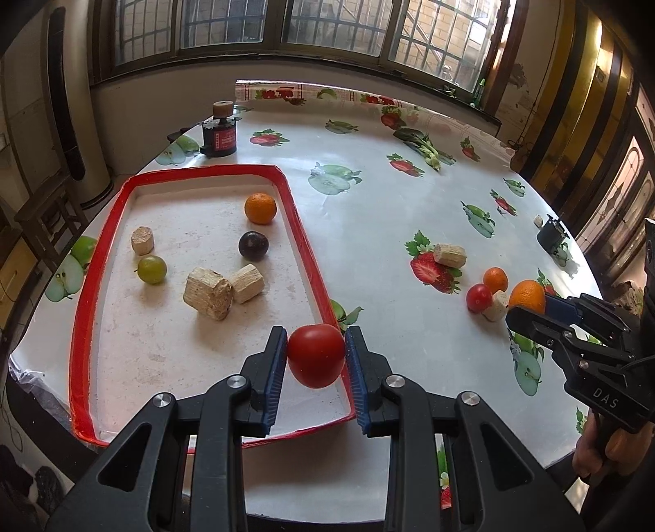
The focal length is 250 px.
From the camera's point of view, is the green fruit at pixel column 152, row 269 or the dark plum at pixel column 253, row 245 farther away?
Answer: dark plum
Which has more distance from the camera: the red tomato at pixel column 316, row 355 or the surface at column 116, row 323?
Answer: surface at column 116, row 323
In this picture, how far from the camera is the surface at column 496, row 124? I need it in mm. Number only.
Answer: 1036
Not the pixel distance, the real one: how far is the green fruit at pixel column 152, row 269 from the dark plum at pixel column 253, row 245? I need it in mm. Number only.
Answer: 95
Is the surface at column 472, row 143 or the surface at column 411, row 89 the nearer one?
Answer: surface at column 472, row 143
What's farther from the viewpoint: the surface at column 109, row 294 or the surface at column 371, row 217?
Answer: surface at column 371, row 217
